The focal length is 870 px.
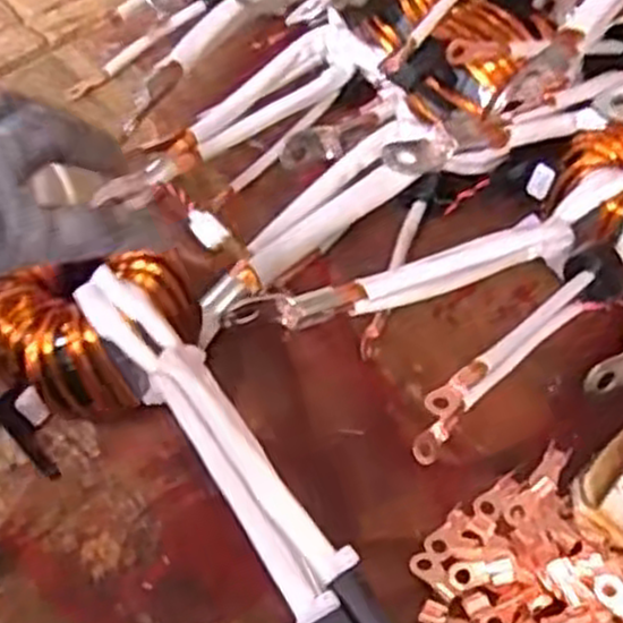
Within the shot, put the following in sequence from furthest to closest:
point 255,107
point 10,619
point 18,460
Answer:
point 255,107 > point 18,460 > point 10,619

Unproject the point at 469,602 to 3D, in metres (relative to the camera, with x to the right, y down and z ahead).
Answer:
(0.061, 0.113, 0.332)

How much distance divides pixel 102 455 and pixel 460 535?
0.154 meters

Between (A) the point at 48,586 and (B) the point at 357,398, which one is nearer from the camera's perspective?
(A) the point at 48,586

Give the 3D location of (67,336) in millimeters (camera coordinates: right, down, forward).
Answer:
(-93, 10, 330)

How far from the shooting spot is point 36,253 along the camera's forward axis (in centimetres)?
30.1

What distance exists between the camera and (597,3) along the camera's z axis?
15.54 inches

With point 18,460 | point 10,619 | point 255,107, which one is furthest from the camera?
point 255,107

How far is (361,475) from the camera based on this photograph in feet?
1.206

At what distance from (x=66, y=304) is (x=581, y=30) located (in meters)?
0.249

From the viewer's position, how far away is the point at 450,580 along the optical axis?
33.7cm

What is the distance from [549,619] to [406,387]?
12.0 cm

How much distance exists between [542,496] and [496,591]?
50 mm

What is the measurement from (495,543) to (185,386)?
0.464 feet

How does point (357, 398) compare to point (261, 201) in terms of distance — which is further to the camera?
point (261, 201)

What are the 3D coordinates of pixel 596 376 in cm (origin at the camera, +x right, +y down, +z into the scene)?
(13.1, 3.1, 39.8)

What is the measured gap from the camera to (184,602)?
0.329 m

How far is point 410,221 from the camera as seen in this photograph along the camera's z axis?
0.462 meters

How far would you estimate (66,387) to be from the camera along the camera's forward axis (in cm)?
34.7

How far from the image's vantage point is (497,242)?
1.294 feet

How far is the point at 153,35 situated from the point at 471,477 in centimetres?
33.2

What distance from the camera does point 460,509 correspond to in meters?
0.356

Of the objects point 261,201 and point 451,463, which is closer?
point 451,463
